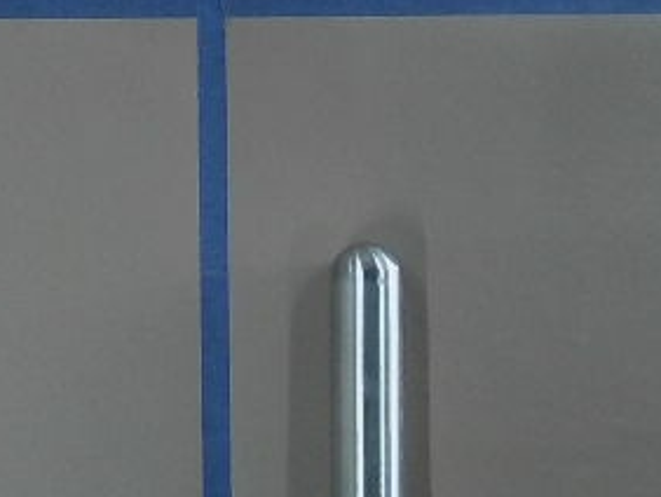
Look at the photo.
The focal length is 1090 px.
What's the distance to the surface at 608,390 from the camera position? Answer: 39.6 cm
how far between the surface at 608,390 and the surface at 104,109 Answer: 20.1 cm
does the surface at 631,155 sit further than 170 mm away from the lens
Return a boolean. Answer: true
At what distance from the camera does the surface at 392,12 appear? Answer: 38.3 cm
